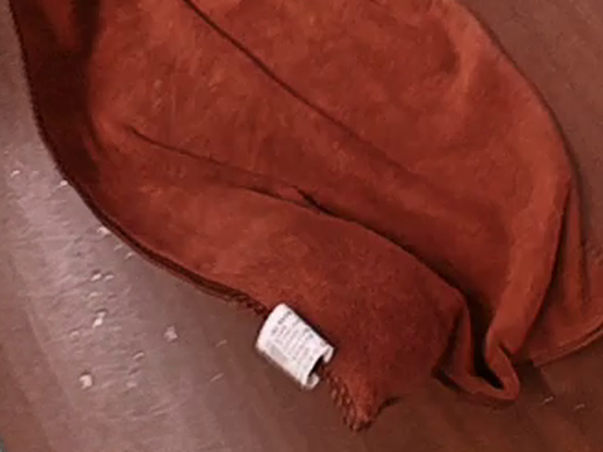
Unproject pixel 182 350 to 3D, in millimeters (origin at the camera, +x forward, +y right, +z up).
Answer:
(306, -60, -61)

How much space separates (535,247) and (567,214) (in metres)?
0.026

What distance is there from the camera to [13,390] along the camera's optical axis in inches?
12.21

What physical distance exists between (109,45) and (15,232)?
0.123 m

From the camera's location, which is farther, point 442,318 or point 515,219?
point 515,219

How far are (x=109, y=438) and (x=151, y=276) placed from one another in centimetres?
8.7

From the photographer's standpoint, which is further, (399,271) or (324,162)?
(324,162)

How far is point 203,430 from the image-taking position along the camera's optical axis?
0.966ft

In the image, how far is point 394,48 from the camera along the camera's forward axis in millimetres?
334

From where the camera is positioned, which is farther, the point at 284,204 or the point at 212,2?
the point at 212,2

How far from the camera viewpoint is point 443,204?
30.9 centimetres

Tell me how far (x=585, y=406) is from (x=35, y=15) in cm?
38.9

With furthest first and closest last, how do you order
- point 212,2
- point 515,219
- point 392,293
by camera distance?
point 212,2
point 515,219
point 392,293

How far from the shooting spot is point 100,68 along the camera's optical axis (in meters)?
0.353

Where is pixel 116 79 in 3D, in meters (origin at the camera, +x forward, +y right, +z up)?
(0.349, -0.108, 0.086)

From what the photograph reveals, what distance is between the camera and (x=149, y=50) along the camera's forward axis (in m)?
0.352

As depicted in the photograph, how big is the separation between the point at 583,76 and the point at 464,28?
7.3 centimetres

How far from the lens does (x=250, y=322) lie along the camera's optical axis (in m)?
0.306

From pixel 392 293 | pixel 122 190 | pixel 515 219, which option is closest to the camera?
pixel 392 293

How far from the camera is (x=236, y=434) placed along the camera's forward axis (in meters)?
0.292

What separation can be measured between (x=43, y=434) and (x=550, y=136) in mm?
313

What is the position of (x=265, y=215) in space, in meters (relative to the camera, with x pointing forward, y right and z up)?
(0.302, -0.017, 0.005)

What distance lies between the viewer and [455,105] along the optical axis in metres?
0.321
